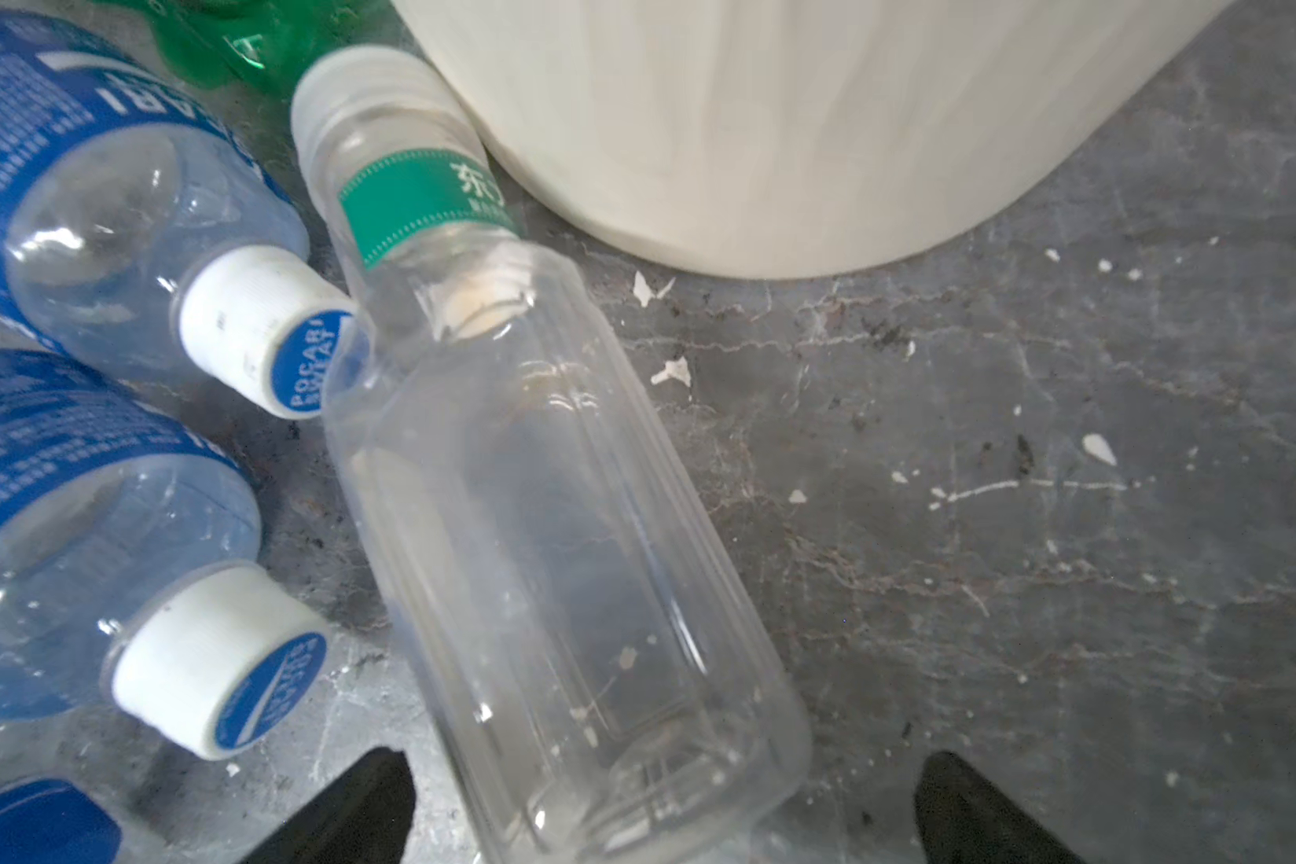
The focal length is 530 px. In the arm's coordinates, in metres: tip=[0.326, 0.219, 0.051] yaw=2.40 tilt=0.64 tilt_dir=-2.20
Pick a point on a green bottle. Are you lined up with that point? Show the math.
Green bottle: at (253, 41)
Going straight down, the gripper lands at: (671, 710)
Error right in the picture ≈ -0.108 m
Error up in the picture ≈ 0.163 m
Picture right, in the arm's axes = (cos(yaw), sin(yaw)) = (cos(2.40), sin(2.40)) = (-0.737, 0.675)
Picture up, in the arm's axes = (-sin(yaw), cos(yaw)) = (-0.675, -0.737)
Move = error right × picture right + error up × picture up = -0.108 × (-0.737, 0.675) + 0.163 × (-0.675, -0.737) = (-0.030, -0.193) m
Target = tip + move = (0.326, 0.219) + (-0.030, -0.193) = (0.296, 0.026) m
Distance to move = √((-0.030)² + (-0.193)²) = 0.195 m
Lined up (within 0.02 m)? 0.195 ≥ 0.02, so no
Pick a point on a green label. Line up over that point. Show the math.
Green label: at (426, 188)
Going straight down, the gripper lands at: (671, 710)
Error right in the picture ≈ -0.046 m
Error up in the picture ≈ 0.105 m
Picture right, in the arm's axes = (cos(yaw), sin(yaw)) = (cos(2.40), sin(2.40)) = (-0.737, 0.675)
Picture up, in the arm's axes = (-sin(yaw), cos(yaw)) = (-0.675, -0.737)
Move = error right × picture right + error up × picture up = -0.046 × (-0.737, 0.675) + 0.105 × (-0.675, -0.737) = (-0.037, -0.108) m
Target = tip + move = (0.326, 0.219) + (-0.037, -0.108) = (0.289, 0.111) m
Distance to move = √((-0.037)² + (-0.108)²) = 0.114 m
Lined up before the move (within 0.02 m)? 0.114 ≥ 0.02, so no
